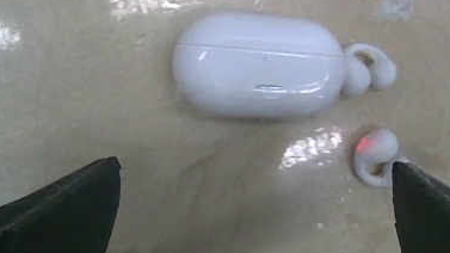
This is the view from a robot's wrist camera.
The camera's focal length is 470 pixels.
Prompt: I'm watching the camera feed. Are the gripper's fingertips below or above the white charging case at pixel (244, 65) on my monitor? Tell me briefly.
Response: In the shot, the gripper's fingertips are below the white charging case at pixel (244, 65).

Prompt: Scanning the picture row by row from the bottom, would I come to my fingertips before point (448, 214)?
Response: No.

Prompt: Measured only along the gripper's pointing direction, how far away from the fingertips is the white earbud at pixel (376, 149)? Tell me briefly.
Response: About 3.3 centimetres along the axis.

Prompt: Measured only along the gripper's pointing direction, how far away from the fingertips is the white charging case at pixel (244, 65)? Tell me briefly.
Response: About 3.9 centimetres along the axis.

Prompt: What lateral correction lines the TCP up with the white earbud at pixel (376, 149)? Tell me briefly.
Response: Estimate: 5.0 centimetres to the right.

